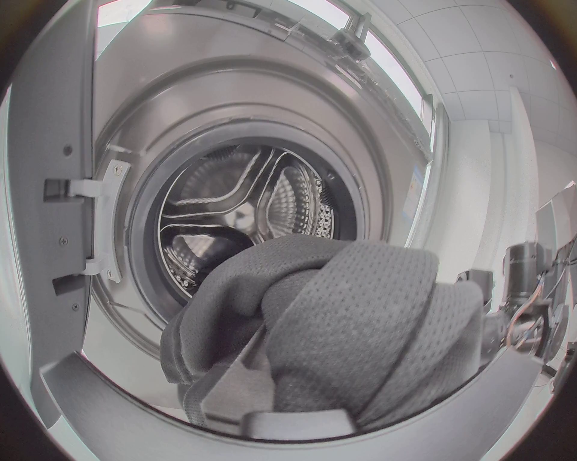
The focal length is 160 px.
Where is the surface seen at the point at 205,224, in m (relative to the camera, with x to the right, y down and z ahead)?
(-0.231, -0.015, 0.404)

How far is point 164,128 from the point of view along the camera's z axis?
0.11 metres

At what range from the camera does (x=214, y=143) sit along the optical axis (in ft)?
0.42

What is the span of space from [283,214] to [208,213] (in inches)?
8.95

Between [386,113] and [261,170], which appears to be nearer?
[386,113]

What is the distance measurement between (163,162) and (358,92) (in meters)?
0.25

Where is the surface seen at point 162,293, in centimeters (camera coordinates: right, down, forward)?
(-16.1, 8.1, 15.7)

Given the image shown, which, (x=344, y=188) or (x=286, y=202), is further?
(x=286, y=202)

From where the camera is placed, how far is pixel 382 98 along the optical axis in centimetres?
17.3

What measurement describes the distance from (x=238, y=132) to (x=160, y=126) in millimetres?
79

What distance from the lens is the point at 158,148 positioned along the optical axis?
4.30 inches

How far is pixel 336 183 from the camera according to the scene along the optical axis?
209 millimetres

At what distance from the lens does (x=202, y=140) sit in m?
0.12

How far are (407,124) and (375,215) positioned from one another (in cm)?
18.3

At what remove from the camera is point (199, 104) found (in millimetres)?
113

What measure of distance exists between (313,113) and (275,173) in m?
0.30

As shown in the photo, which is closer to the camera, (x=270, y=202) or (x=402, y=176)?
(x=402, y=176)

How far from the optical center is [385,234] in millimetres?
265

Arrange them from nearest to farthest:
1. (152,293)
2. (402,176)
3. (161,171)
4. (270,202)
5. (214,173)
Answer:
(161,171), (152,293), (402,176), (214,173), (270,202)

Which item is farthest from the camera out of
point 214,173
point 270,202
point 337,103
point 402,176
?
point 270,202

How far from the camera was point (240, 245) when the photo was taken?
1.509 feet

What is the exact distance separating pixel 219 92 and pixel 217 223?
13.64 inches

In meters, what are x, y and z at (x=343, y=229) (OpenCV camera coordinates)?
(0.095, -0.001, 0.259)
